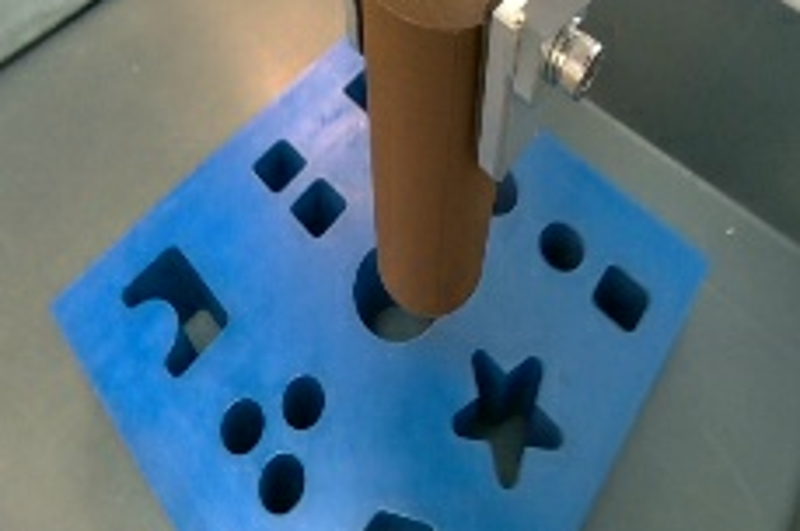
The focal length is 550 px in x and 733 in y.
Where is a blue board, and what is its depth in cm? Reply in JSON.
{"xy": [235, 344], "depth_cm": 25.0}
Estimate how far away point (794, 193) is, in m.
0.32
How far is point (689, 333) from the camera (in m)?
0.30
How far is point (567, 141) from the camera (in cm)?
37.3
